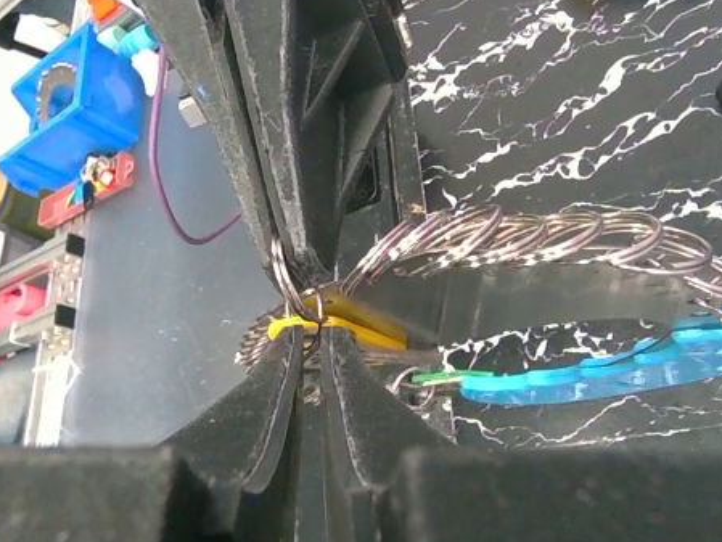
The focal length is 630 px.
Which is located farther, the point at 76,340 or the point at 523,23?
the point at 76,340

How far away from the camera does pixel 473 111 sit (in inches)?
22.51

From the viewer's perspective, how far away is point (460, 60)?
599mm

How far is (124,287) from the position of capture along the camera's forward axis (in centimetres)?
79.8

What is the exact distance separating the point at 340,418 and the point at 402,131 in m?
0.547

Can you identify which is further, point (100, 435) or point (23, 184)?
point (23, 184)

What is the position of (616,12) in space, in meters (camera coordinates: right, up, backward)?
(0.209, 0.212, -0.522)

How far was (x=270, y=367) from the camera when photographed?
0.371ft

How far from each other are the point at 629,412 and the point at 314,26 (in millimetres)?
356

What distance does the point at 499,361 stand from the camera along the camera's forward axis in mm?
488

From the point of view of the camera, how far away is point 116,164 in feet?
2.827

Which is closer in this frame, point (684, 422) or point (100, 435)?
point (684, 422)

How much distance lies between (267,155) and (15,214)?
2.389 m

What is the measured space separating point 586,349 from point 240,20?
37.9 cm

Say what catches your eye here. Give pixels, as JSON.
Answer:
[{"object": "yellow key", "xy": [361, 333]}]

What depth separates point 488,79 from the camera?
57.4cm

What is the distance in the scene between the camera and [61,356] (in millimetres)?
830

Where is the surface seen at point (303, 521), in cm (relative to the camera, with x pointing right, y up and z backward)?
(-5.0, -21.3, -53.7)
